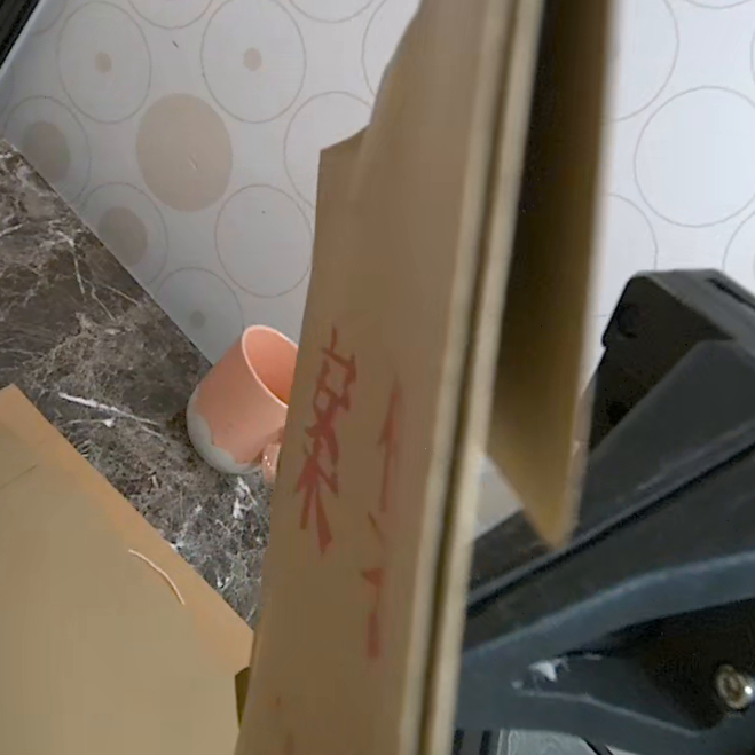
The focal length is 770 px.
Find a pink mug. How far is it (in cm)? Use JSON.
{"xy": [238, 406], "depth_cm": 61.5}
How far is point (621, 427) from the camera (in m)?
0.132
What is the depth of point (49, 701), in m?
0.423
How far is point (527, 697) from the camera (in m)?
0.118
